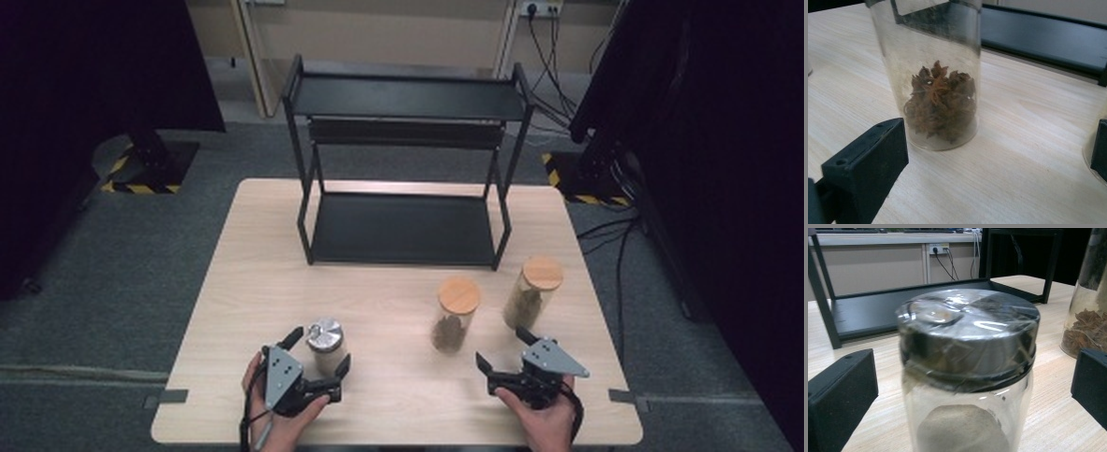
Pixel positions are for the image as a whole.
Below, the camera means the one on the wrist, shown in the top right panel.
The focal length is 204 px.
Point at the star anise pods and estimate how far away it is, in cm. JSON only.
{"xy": [942, 105], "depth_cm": 13.6}
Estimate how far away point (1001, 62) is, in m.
0.280
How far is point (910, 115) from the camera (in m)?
0.144
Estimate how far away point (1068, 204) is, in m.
0.129
